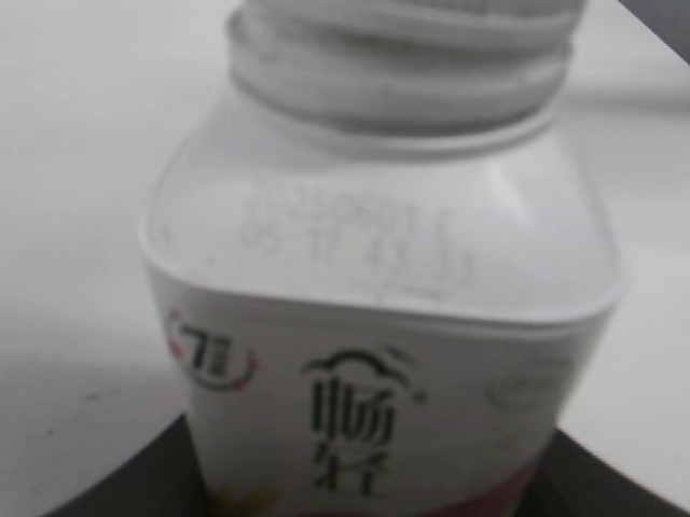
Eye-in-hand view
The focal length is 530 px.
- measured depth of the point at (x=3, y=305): 17 centimeters
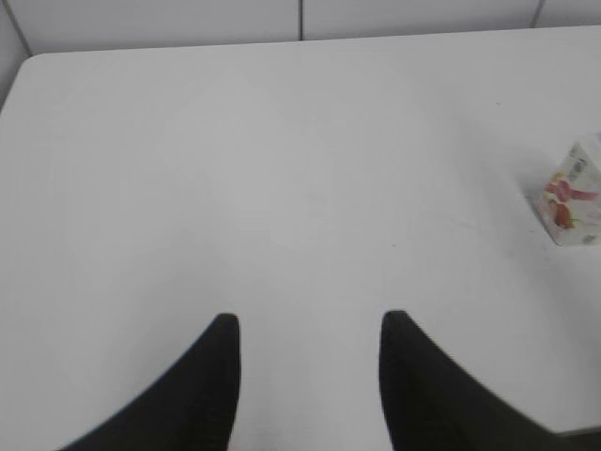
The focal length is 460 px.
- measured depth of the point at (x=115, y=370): 35 centimeters
